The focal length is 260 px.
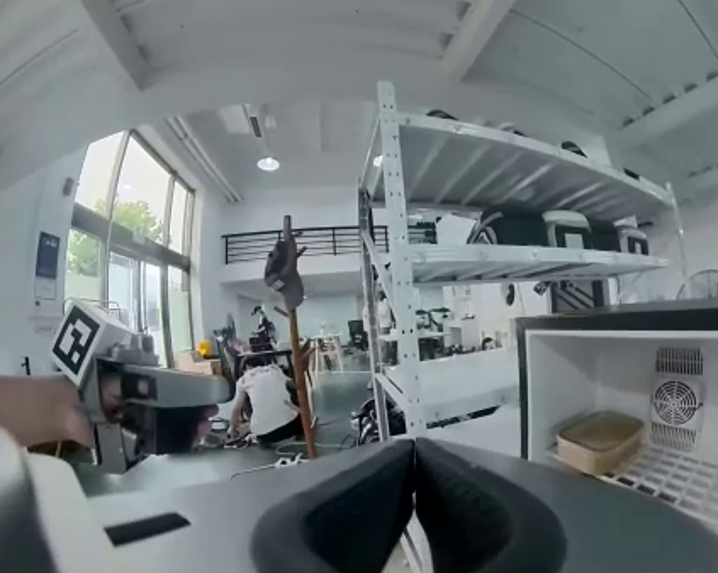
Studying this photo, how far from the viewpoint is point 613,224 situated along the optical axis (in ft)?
3.280

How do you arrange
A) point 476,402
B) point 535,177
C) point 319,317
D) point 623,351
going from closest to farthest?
point 623,351 → point 476,402 → point 535,177 → point 319,317

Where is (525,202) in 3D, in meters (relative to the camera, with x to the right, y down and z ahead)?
(0.939, -0.519, 1.270)

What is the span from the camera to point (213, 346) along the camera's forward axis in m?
5.736

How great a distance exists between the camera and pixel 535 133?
1.606 m

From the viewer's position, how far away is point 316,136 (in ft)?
17.333

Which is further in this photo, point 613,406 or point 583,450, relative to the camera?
point 613,406

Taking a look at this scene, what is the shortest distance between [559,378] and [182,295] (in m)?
6.684

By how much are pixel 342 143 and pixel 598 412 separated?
6.289 meters

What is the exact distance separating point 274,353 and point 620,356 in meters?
2.839

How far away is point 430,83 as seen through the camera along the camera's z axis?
1.399 m

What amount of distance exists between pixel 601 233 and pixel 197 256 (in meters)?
6.868

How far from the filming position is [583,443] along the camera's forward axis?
0.263 meters

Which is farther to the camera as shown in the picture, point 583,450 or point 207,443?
point 207,443

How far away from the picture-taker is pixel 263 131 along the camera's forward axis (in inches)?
193.58

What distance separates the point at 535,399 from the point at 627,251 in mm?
1492

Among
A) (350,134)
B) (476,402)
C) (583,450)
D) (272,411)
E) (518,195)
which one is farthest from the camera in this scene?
(350,134)

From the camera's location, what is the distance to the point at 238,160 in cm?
584.2

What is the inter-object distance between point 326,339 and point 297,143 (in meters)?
4.341

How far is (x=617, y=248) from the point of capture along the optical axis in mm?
990

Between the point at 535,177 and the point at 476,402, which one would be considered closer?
the point at 476,402

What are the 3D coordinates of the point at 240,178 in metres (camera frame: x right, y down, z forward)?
(-3.195, -2.854, 6.609)

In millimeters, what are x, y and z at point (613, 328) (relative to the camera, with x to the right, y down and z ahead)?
(303, 43, 212)
